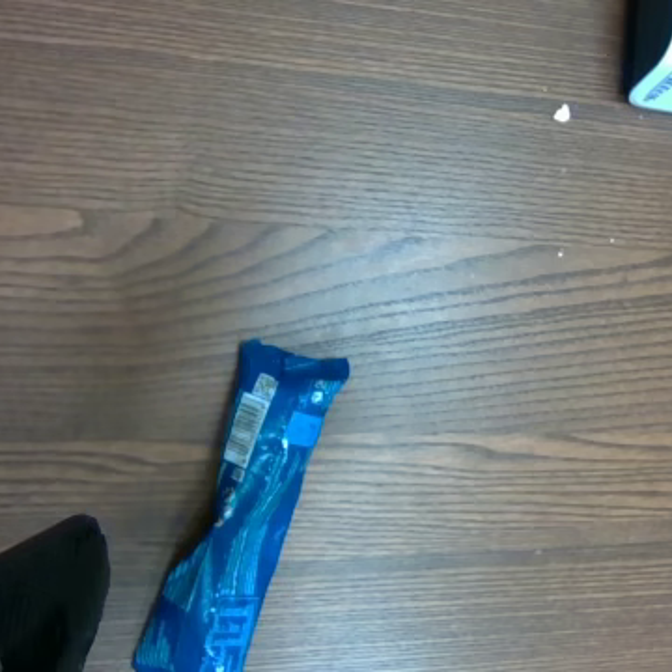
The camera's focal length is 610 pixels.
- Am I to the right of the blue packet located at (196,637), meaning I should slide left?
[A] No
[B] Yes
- [B]
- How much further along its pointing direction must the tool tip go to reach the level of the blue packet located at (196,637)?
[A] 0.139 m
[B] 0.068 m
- [A]
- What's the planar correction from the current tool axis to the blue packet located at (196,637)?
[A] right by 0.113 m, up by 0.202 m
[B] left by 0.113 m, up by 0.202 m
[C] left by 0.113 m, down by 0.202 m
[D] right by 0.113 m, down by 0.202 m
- [C]
